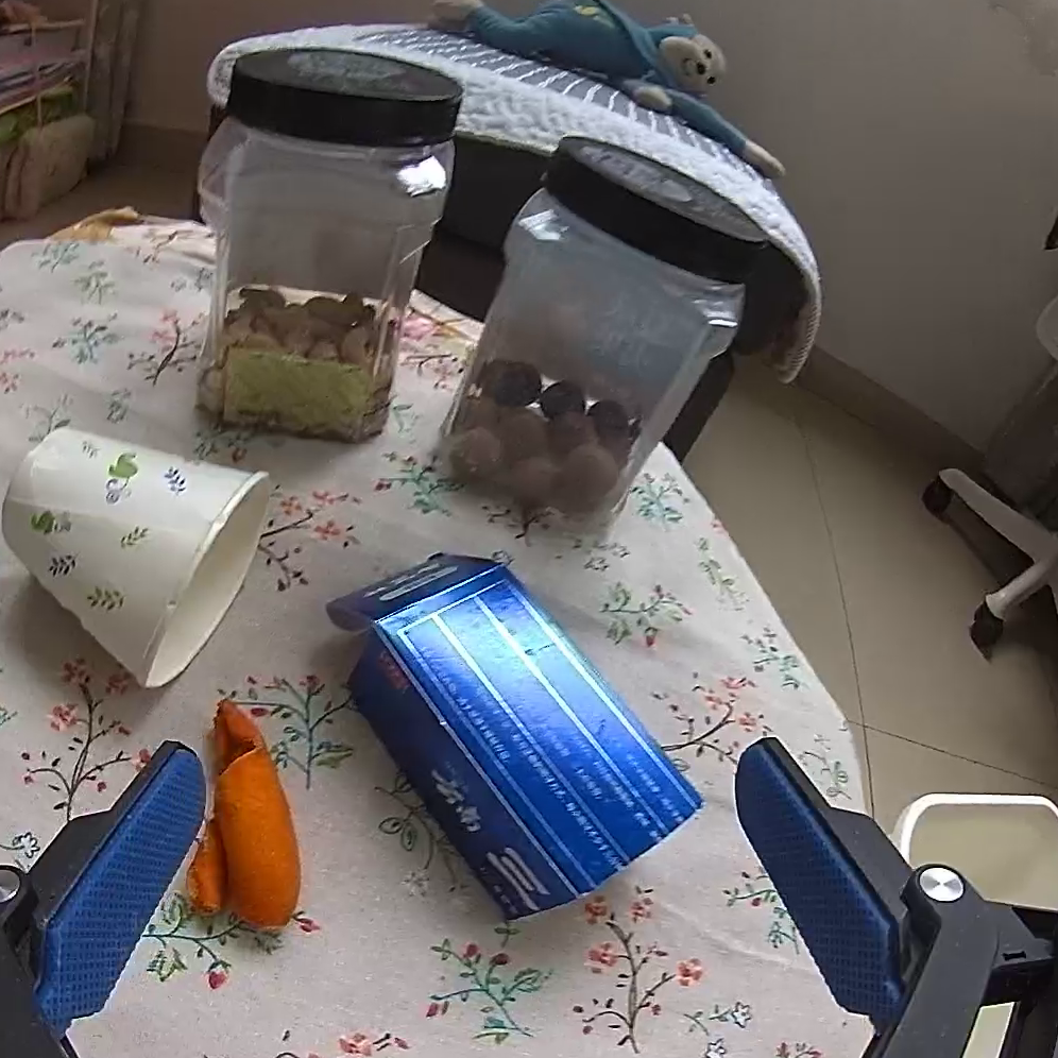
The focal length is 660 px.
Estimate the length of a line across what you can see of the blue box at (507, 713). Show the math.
Physical size ≈ 7.1 cm
Edge pixels: (411, 786), (585, 656)
Size in the image = √((585 − 411)² + (786 − 656)²) = 217 px
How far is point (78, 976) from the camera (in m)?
0.059
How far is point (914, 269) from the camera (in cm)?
90.1
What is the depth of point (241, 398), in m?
0.274
